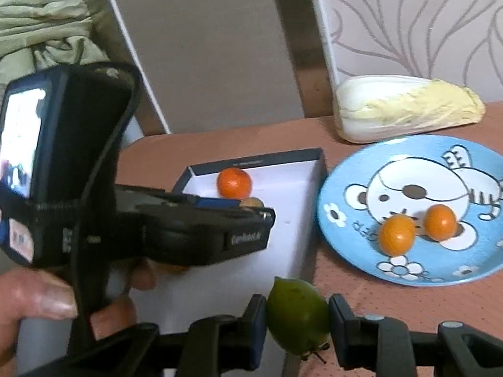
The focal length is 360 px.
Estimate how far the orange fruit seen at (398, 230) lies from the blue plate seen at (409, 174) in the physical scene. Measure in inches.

Around 4.4 inches.

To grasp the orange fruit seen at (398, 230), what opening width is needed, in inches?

Around 1.3 inches.

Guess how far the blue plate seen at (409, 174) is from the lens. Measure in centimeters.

Around 37.9 centimeters.

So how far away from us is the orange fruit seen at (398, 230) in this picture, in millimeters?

Around 293 millimeters.

